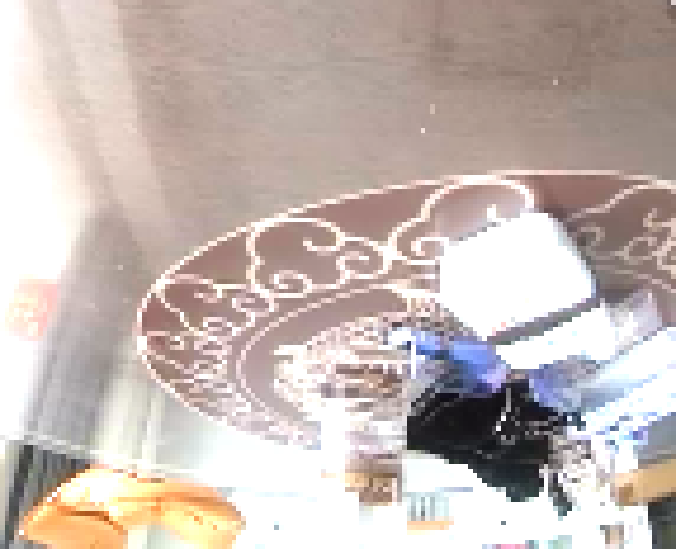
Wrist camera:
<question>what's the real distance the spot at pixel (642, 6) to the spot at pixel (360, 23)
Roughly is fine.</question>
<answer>Around 3 inches</answer>
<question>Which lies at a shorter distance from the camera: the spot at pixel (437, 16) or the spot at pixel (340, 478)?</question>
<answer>The spot at pixel (437, 16)</answer>
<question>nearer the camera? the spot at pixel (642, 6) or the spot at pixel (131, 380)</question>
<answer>The spot at pixel (642, 6)</answer>
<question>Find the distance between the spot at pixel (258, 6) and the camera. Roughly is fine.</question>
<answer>Around 5 inches</answer>
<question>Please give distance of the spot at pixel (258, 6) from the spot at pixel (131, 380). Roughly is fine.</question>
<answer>Around 12 inches</answer>
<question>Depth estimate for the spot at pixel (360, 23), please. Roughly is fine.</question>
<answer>Around 5 inches</answer>
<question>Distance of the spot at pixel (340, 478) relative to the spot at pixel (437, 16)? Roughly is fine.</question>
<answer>Around 19 inches</answer>
